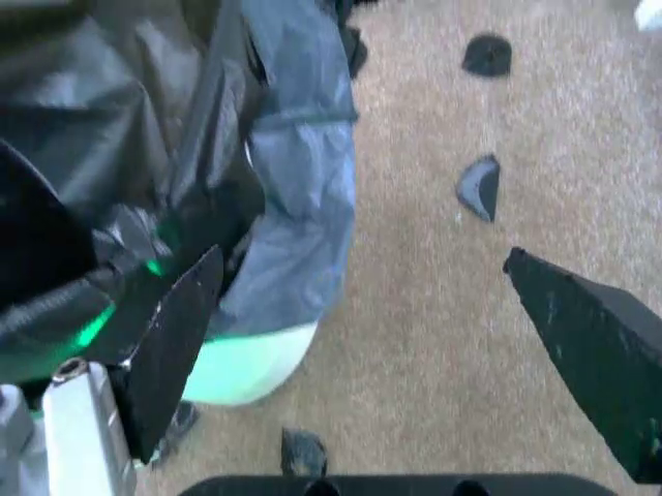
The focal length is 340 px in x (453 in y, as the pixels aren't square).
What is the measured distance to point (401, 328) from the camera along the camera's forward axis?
363mm

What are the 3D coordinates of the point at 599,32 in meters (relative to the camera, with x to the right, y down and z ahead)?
(0.352, -0.212, 0.434)

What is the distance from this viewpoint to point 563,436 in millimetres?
307

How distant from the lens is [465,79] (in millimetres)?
448

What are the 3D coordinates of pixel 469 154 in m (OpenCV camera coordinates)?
(0.173, -0.089, 0.411)

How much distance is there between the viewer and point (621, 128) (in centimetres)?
38.7

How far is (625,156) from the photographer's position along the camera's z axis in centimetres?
37.6

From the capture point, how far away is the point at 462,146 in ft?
1.366

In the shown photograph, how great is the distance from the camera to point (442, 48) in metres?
0.472

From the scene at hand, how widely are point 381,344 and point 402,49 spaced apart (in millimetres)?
324

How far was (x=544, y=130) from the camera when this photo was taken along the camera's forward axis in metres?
0.403

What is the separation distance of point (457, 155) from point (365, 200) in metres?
0.120

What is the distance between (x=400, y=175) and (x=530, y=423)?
241mm

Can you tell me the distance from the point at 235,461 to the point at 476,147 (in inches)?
15.26

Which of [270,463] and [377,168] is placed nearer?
[270,463]

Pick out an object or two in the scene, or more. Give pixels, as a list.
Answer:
- bag (295,155)

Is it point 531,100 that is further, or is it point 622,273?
point 531,100
